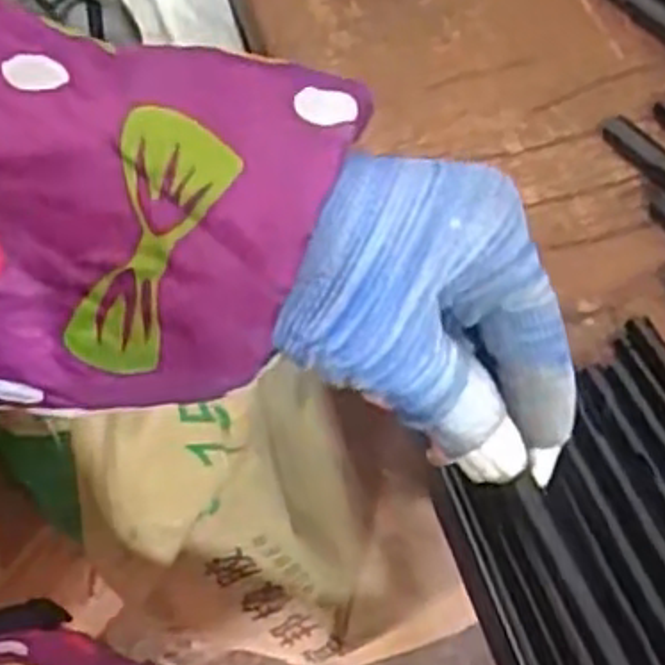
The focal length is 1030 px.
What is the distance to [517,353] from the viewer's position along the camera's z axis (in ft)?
0.891

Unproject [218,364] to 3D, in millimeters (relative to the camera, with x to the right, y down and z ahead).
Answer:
(-29, 8, 259)

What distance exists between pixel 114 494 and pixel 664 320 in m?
0.331

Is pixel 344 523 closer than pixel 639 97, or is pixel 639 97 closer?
pixel 639 97

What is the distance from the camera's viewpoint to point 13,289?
0.261 metres

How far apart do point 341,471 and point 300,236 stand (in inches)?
24.46

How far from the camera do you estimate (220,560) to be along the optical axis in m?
0.698

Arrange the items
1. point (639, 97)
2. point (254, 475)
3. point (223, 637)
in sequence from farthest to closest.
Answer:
1. point (223, 637)
2. point (254, 475)
3. point (639, 97)

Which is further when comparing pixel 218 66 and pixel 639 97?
pixel 639 97

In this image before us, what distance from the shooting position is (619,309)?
40.0cm

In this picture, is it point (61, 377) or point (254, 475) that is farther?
point (254, 475)

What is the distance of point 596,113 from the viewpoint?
446 mm

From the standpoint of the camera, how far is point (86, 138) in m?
0.245

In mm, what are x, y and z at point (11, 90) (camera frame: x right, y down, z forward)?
(-80, -61, 254)

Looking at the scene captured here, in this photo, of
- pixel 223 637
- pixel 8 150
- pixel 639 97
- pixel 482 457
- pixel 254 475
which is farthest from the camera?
pixel 223 637

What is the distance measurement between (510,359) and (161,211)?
0.099 m

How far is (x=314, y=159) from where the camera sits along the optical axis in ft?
0.818

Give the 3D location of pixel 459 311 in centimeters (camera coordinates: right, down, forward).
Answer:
(3.3, -0.6, 27.0)

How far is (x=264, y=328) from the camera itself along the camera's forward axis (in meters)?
0.248

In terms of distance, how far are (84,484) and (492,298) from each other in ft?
1.255

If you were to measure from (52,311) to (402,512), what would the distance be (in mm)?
604

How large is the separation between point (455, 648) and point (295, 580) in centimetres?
27.9

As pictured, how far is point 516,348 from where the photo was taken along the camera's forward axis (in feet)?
0.889
